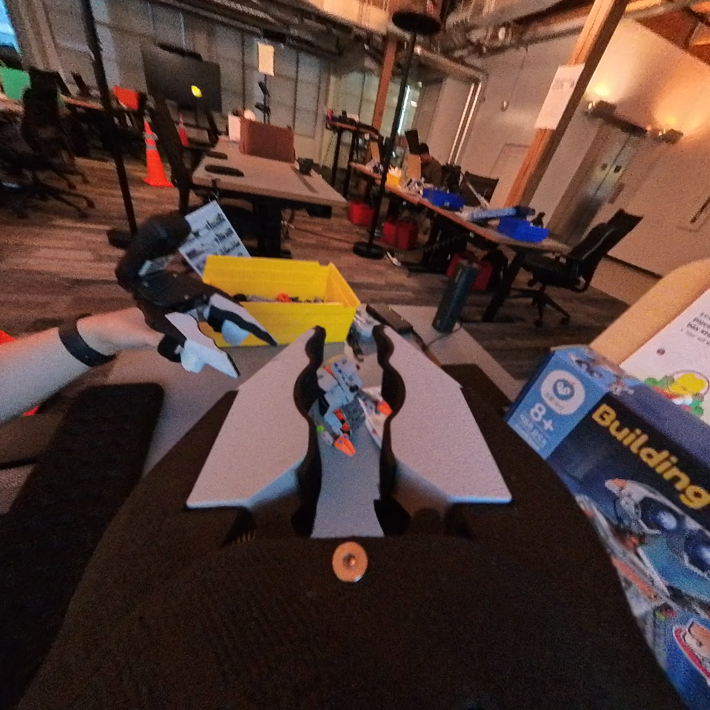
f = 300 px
* **the spot at pixel <487, 695> camera depth (centimetres):** 3.8
* **more remote of the spot at pixel <52, 213> and the spot at pixel <433, 680>:** spot at pixel <52, 213>
* **closest between the spot at pixel <337, 253> and the spot at pixel <649, 433>:** spot at pixel <649, 433>
* **the spot at pixel <634, 18> depth from viewpoint (centimetres):** 378.0
* **the spot at pixel <497, 646> camera depth (centimetres):** 4.1
* **range the spot at pixel <634, 18> to the spot at pixel <337, 253> (centimetres):** 491.0
